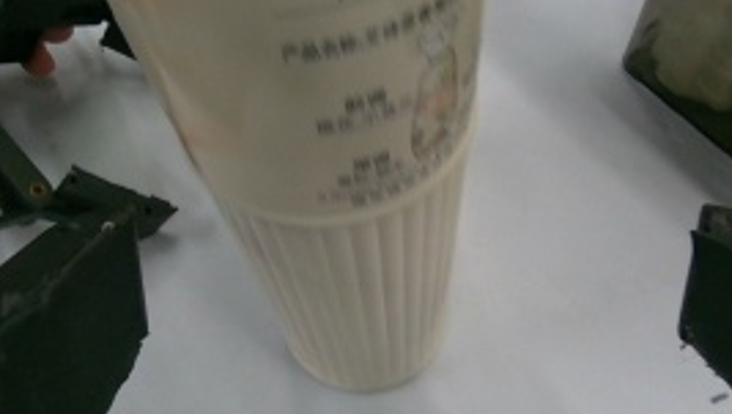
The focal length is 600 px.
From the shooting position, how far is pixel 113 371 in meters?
0.081

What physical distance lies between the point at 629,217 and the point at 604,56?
3.28 inches

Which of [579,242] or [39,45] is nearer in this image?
[579,242]

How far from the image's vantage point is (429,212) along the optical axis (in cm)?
12.2

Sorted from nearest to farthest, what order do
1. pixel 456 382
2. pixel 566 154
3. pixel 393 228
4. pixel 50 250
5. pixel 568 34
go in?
pixel 50 250, pixel 393 228, pixel 456 382, pixel 566 154, pixel 568 34

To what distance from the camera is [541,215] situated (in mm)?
225

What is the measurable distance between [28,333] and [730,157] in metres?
0.247

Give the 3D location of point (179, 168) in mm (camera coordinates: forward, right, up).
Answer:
(248, -78, 16)

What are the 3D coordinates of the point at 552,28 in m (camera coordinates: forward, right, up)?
(0.275, 0.086, 0.083)

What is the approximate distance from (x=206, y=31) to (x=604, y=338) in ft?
0.562

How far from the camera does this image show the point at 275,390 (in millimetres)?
198

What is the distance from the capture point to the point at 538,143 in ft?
0.793

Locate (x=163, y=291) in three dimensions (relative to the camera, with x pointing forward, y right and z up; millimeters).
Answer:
(219, -75, -31)

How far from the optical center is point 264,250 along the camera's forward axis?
0.128 metres

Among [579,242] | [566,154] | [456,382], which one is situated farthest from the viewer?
[566,154]

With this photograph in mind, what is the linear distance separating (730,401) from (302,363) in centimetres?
13.4

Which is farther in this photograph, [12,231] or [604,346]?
[12,231]

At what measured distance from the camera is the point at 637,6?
0.916 ft

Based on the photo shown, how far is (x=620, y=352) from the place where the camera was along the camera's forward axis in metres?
0.196

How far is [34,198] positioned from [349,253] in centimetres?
12.4

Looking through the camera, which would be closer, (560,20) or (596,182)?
(596,182)

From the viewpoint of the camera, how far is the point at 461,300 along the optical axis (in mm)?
209

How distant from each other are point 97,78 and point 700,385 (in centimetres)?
27.5
